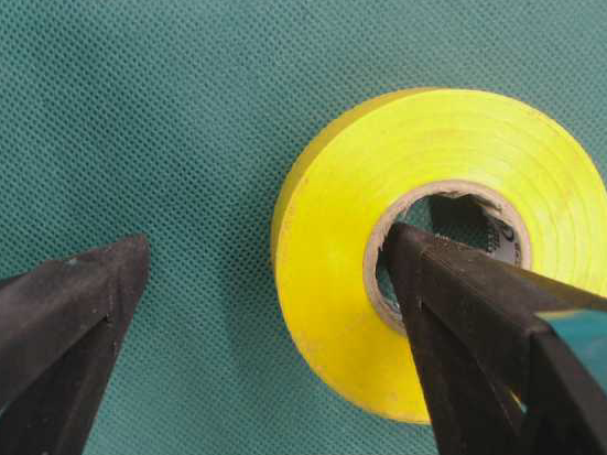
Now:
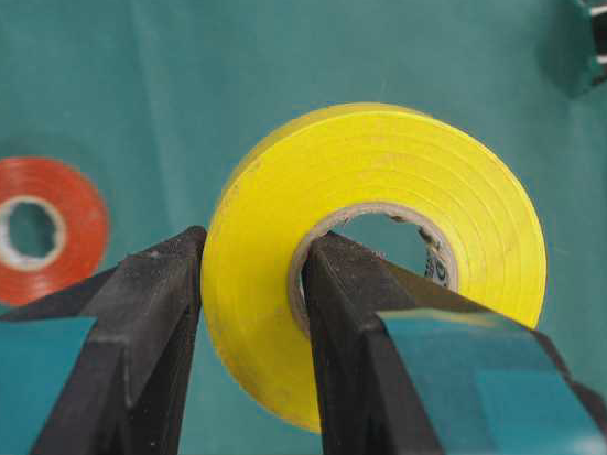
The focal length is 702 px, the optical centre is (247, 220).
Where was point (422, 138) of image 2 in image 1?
moved
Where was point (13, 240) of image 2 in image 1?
out of view
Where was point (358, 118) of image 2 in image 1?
moved
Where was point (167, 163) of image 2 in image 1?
out of view
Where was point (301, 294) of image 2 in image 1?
moved
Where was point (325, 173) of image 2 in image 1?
moved
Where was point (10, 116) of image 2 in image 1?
out of view
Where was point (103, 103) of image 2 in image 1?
out of view
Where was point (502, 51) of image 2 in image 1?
out of view
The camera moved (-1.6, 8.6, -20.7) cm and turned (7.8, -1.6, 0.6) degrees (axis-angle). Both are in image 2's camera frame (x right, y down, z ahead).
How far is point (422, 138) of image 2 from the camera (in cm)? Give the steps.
Match in image 1: it moved, so can't triangulate
Depth ≈ 11.5 cm
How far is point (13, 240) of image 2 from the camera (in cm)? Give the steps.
Match in image 1: out of view, so can't triangulate
Depth ≈ 36.5 cm
